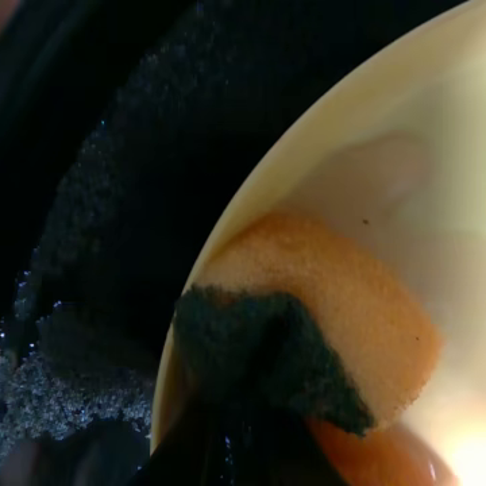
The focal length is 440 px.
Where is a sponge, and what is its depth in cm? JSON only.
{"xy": [285, 258], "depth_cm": 8.9}
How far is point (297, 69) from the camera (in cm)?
9.3
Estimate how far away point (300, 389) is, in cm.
8.7
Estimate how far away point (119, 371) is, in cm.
9.7
